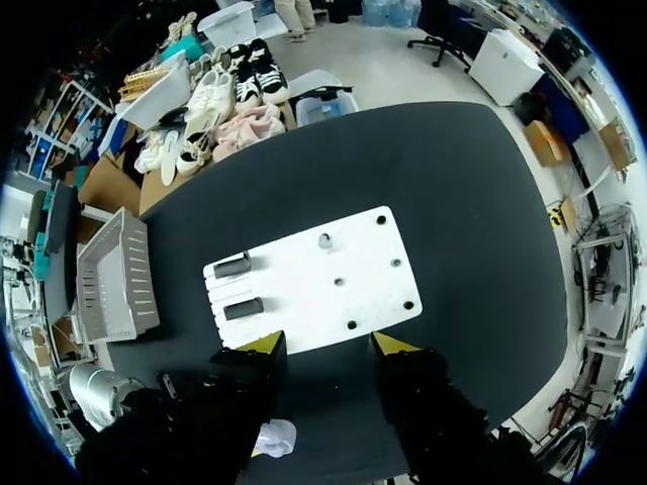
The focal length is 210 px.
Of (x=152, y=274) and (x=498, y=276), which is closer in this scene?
(x=498, y=276)

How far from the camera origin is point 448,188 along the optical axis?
0.955 ft

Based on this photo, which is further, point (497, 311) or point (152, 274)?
point (152, 274)

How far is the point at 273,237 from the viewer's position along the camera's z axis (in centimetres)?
30.3

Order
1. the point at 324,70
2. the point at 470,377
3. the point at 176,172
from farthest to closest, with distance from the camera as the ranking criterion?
the point at 324,70, the point at 176,172, the point at 470,377

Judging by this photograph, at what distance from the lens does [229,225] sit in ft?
1.025

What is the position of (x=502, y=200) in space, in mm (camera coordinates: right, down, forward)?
(316, -96, 281)

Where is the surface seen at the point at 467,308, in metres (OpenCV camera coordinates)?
(0.213, 0.084, 0.269)

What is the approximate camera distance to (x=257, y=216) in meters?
0.310

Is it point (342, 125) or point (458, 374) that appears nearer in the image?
point (458, 374)

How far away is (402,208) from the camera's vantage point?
0.293 metres

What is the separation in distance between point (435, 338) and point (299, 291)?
0.210 metres

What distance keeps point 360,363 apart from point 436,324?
0.123 metres

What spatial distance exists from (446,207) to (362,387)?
30.1 cm

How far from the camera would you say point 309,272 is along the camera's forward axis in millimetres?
285

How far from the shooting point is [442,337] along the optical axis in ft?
0.878

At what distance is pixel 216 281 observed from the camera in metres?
0.295

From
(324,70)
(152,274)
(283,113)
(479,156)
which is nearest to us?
(479,156)

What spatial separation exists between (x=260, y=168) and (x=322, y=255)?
0.593 feet

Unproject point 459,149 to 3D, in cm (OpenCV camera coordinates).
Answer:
(23.6, -18.9, 29.7)

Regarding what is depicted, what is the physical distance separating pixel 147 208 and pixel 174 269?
56.7 cm

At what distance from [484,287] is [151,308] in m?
0.587

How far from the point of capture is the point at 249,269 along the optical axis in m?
0.279
